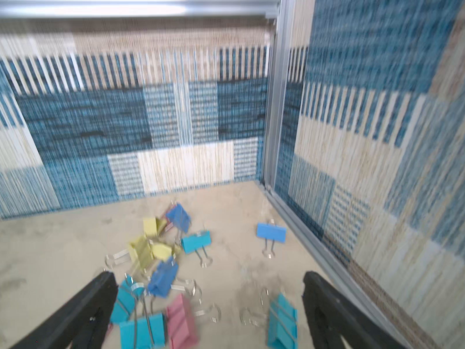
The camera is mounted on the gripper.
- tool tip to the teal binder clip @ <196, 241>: 272 mm
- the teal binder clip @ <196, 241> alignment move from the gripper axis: left by 26 mm, down by 177 mm
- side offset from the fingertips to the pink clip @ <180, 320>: left by 37 mm
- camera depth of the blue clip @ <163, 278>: 294 mm
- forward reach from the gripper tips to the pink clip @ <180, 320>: 81 mm
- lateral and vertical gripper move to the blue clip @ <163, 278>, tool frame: left by 71 mm, down by 175 mm
